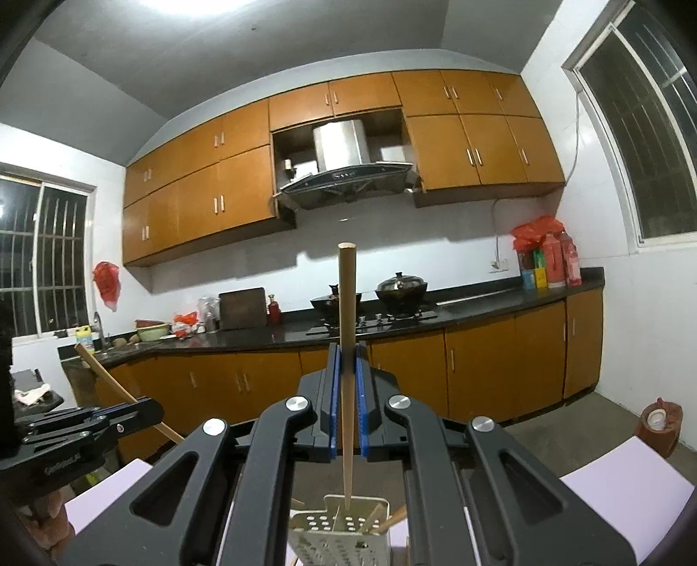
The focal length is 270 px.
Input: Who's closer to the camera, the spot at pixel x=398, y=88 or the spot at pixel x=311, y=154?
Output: spot at pixel x=398, y=88
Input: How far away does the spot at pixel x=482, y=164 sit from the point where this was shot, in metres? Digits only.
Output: 1.46
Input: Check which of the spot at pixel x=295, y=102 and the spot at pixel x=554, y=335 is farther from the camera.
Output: spot at pixel x=295, y=102
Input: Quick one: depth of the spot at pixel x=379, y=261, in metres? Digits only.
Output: 1.93
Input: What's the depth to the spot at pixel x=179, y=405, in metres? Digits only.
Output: 1.54
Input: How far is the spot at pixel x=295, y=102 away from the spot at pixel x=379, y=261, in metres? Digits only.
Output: 1.33
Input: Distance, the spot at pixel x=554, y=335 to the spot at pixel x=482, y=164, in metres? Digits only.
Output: 1.15
